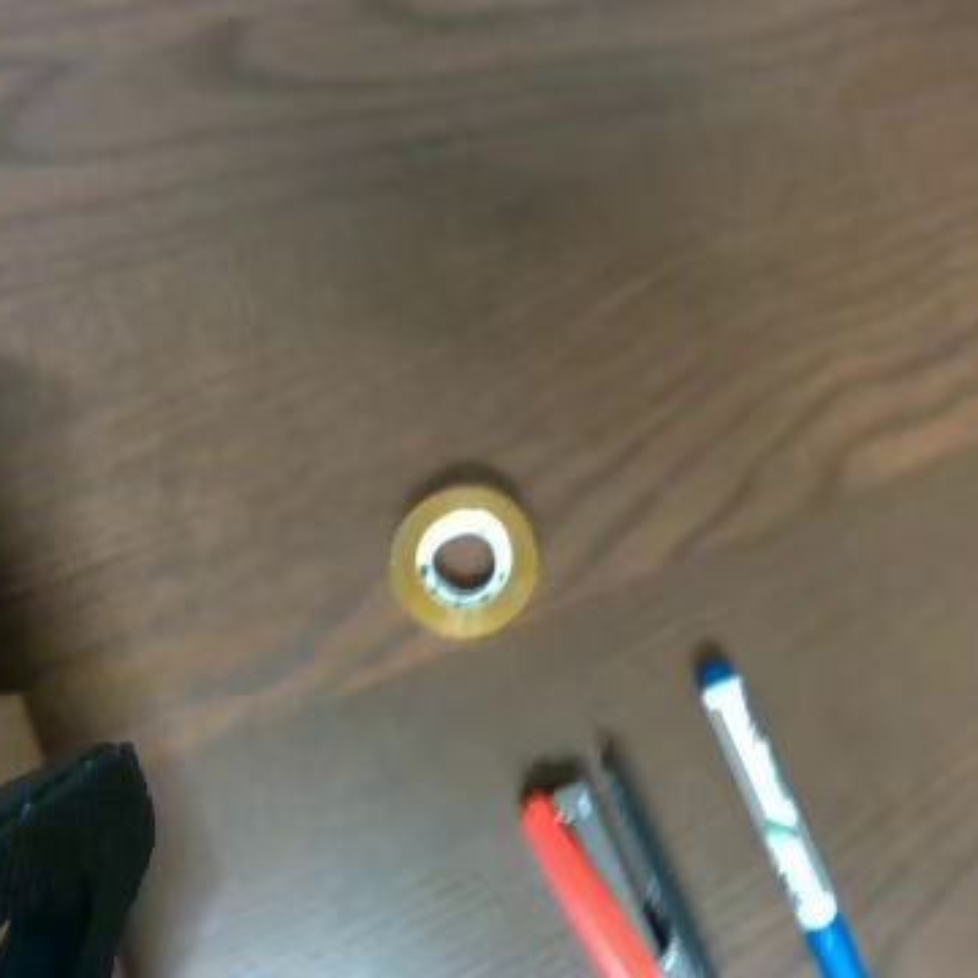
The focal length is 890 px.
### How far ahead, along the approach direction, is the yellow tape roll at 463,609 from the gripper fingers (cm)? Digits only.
20.6

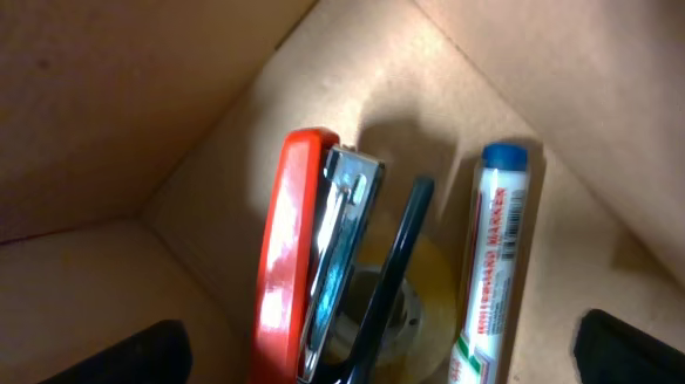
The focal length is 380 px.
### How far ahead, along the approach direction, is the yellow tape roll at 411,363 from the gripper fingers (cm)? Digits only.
2.1

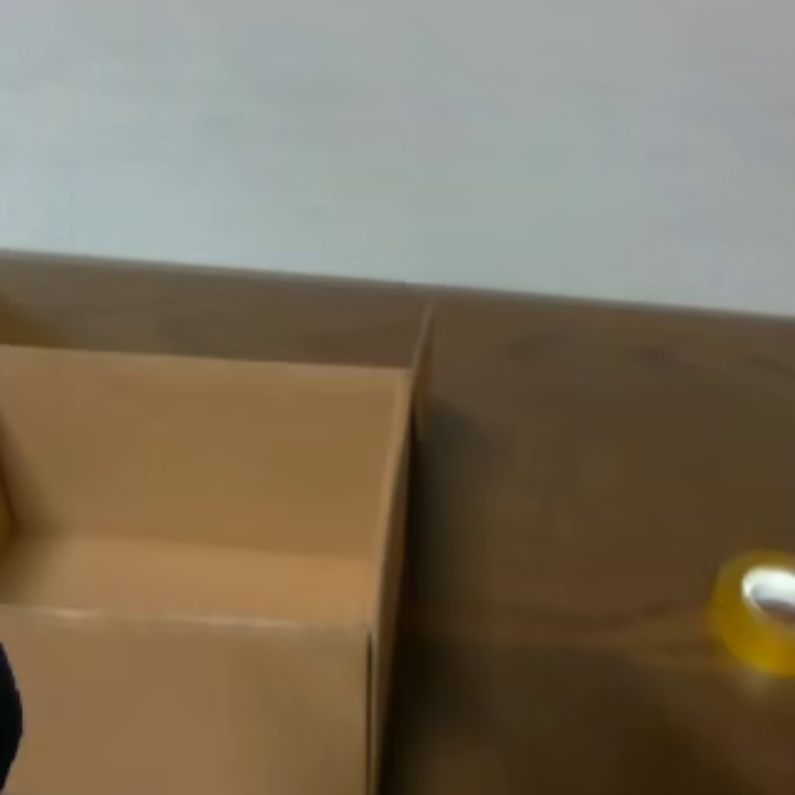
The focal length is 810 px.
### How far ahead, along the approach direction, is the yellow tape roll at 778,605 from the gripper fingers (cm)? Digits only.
21.0

